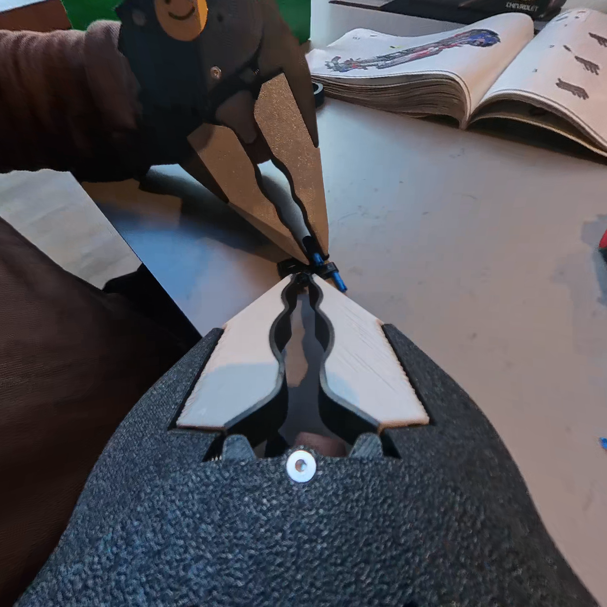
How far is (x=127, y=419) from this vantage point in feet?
0.212

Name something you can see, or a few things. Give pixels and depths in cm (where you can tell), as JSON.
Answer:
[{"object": "blue pin", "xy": [338, 282]}, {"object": "small black pin", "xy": [300, 279]}, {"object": "open instruction booklet", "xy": [459, 72], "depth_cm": 23.9}, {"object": "grey table", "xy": [443, 229], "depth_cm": 19.5}]

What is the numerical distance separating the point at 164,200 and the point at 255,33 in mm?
164

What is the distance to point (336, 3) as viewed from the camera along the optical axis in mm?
508

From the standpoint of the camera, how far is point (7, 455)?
0.118m

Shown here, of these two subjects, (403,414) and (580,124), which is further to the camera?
(580,124)

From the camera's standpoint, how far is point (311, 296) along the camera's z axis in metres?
0.131

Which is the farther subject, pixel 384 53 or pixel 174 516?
pixel 384 53

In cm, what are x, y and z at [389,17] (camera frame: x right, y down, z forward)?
(15.0, -49.9, 44.4)

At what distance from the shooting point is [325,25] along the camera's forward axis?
451mm

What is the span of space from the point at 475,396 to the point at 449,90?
0.276 metres

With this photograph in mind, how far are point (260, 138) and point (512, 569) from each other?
0.183 m

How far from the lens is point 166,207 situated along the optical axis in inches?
9.45

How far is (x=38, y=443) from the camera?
0.128 meters

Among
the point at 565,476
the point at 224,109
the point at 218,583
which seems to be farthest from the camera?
the point at 224,109

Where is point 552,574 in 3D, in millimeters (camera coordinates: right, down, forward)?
(41, 44, 42)

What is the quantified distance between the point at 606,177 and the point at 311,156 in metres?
0.248

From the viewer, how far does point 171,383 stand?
73 millimetres
